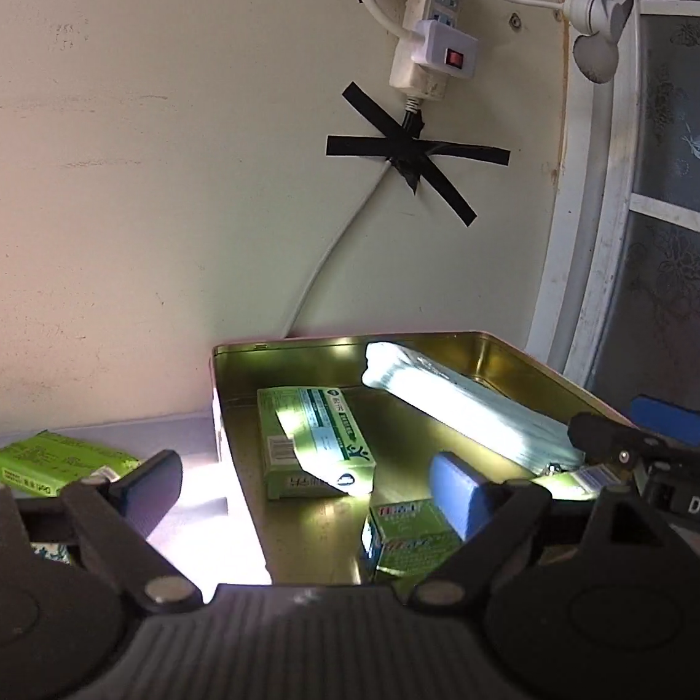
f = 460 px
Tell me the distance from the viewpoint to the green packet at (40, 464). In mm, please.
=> About 283 mm.
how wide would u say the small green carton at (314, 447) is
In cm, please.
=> I'd estimate 8.0 cm.
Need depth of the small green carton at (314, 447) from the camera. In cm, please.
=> Its depth is about 34.0 cm.
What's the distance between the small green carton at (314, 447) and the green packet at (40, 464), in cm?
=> About 20.4 cm apart.
